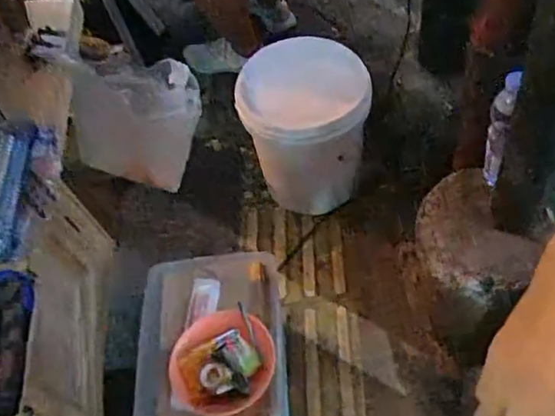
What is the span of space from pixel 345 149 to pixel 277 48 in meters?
0.29

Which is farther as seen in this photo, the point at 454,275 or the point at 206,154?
the point at 206,154

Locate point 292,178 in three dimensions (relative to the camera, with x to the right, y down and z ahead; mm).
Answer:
(37, -72, 1393)

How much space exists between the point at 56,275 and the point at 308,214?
0.64m

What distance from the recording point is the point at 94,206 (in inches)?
58.97

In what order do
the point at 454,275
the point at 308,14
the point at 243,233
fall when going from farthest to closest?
1. the point at 308,14
2. the point at 243,233
3. the point at 454,275

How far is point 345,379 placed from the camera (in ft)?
4.24

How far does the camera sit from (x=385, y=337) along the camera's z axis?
132.9cm

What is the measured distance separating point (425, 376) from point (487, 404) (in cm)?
93.4

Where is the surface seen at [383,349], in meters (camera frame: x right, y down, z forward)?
(0.240, 0.317, 1.316)

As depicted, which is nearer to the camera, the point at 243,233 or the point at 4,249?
the point at 4,249

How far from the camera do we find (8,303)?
1.701ft

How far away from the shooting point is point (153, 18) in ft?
5.71

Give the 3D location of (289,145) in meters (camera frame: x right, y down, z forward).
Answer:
(0.029, -0.136, 1.269)

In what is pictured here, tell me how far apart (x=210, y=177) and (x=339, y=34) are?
0.65m

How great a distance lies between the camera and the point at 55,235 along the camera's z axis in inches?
43.77

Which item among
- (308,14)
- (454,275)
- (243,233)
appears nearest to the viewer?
(454,275)

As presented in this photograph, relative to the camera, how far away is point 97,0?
156.5 centimetres

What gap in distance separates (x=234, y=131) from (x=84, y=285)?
26.46 inches

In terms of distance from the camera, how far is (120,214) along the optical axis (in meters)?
1.53

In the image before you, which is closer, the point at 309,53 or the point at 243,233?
the point at 309,53

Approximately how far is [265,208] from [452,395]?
0.68 metres

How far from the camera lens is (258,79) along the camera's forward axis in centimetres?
132.7
